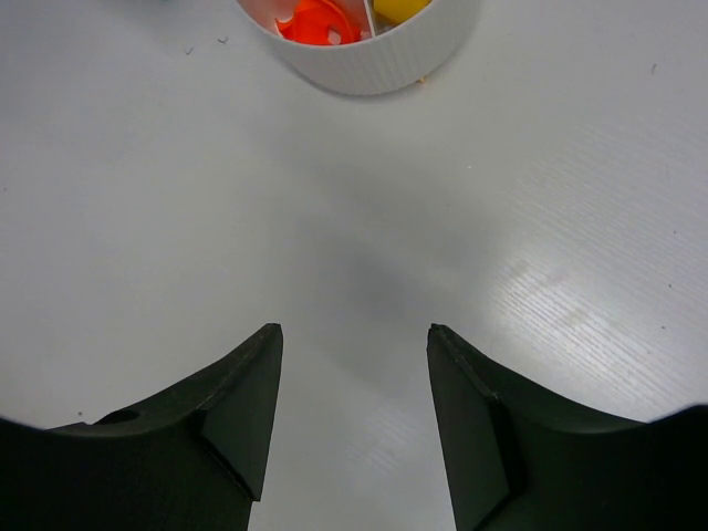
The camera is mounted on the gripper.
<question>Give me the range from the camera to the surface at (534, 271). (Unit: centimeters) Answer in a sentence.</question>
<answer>The distance from the camera to the surface at (534, 271) is 28.9 cm.</answer>
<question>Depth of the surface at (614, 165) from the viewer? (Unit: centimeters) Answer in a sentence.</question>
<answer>The camera is separated from the surface at (614, 165) by 27.6 cm.</answer>
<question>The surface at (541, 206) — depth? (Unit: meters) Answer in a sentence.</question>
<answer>The surface at (541, 206) has a depth from the camera of 0.287 m.</answer>
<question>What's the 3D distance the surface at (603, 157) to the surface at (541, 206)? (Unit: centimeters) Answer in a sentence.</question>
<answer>The surface at (603, 157) and the surface at (541, 206) sit about 4.8 cm from each other.</answer>
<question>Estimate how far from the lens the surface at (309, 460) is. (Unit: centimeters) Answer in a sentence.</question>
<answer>The depth of the surface at (309, 460) is 32.9 cm.</answer>
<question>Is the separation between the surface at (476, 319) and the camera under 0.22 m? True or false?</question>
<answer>False.</answer>
